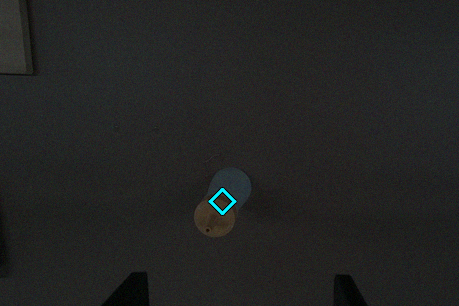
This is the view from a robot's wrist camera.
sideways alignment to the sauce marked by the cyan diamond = Left by 4.0 centimeters.
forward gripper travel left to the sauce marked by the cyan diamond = 23.9 centimeters.
